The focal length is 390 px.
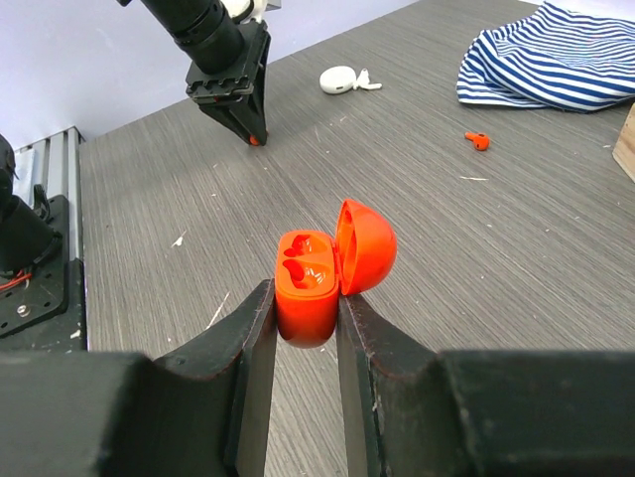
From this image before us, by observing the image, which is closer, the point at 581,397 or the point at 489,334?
the point at 581,397

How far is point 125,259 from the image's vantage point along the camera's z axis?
390mm

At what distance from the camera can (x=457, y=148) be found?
0.40 meters

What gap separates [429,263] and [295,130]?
260 mm

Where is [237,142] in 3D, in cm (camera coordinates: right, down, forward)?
(-9.5, -12.7, 49.4)

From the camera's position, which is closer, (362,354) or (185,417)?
(185,417)

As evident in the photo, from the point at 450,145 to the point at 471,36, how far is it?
0.864 ft

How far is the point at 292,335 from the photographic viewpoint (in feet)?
0.41

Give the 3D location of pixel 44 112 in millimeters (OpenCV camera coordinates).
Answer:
(-423, -205, 608)

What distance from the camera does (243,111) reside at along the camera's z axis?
0.41 meters

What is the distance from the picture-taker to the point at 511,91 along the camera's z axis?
427 millimetres

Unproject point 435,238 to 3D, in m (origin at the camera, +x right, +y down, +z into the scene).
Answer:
(0.102, -0.004, 0.325)

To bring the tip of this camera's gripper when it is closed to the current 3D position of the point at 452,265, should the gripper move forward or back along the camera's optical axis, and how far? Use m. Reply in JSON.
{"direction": "forward", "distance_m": 0.153}

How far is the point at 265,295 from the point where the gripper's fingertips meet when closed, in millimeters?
27

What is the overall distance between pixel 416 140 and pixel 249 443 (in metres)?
0.39

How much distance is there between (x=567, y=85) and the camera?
38.2cm

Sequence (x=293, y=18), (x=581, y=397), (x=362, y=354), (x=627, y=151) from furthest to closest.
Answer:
(x=293, y=18)
(x=627, y=151)
(x=362, y=354)
(x=581, y=397)

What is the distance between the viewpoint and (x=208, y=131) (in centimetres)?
52.8

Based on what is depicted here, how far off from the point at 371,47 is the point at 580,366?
2.122ft

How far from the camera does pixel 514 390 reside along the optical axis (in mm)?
32

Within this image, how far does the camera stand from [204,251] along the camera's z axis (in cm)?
37.3

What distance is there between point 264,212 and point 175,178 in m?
0.15

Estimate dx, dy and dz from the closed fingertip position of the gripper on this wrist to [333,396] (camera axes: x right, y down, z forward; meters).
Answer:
(0.016, 0.082, 0.106)

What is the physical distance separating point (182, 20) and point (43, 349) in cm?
30.9

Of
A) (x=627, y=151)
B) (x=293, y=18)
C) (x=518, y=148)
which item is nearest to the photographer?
(x=627, y=151)

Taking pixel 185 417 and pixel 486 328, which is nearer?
pixel 185 417

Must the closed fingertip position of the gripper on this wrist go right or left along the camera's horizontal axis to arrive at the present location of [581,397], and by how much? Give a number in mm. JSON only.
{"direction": "right", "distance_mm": 24}
